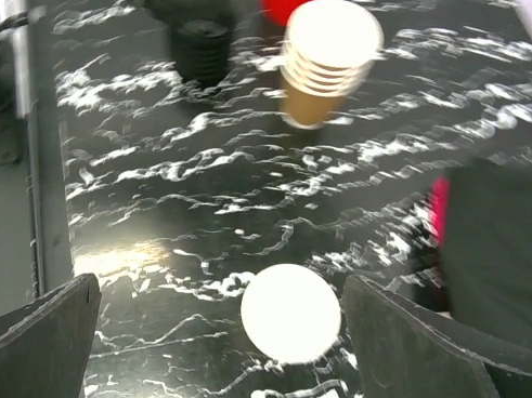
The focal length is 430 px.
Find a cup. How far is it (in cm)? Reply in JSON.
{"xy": [333, 40], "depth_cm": 43.5}
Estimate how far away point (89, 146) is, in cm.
54.0
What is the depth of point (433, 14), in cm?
64.1
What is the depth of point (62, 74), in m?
0.575
